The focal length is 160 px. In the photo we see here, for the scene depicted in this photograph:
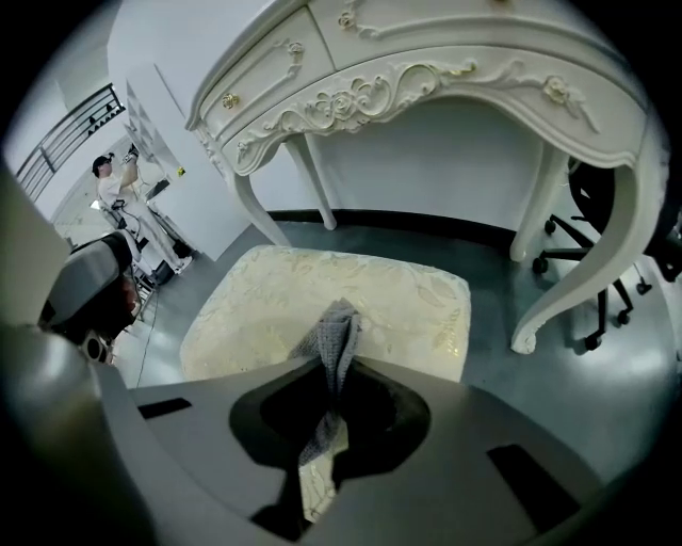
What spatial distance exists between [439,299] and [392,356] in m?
0.058

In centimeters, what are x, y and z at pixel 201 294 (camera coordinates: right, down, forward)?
(-112.7, 15.8, 110.1)

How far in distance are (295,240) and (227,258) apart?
0.717 metres

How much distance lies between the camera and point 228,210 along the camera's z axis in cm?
127.1

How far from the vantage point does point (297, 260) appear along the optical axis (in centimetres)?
19.3

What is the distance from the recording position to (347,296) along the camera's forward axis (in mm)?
139

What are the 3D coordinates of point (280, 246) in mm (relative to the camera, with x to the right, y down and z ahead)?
(-87, -44, 236)

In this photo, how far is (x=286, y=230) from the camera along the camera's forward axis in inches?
45.62

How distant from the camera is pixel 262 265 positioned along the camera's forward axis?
213 millimetres

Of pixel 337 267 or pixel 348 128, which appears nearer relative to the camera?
pixel 337 267

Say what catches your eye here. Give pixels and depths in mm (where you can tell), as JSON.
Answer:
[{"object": "white carved dressing table", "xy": [448, 64]}, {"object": "cream cushioned seat", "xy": [320, 304], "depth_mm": 144}, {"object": "grey cloth", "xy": [337, 324]}]

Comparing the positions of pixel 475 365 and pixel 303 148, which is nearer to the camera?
pixel 475 365

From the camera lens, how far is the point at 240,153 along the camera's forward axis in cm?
28.2

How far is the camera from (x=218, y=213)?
121.1 cm

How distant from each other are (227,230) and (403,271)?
1657 mm

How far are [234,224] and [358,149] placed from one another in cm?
133.0

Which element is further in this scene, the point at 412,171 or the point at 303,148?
the point at 303,148

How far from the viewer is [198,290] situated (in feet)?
3.793
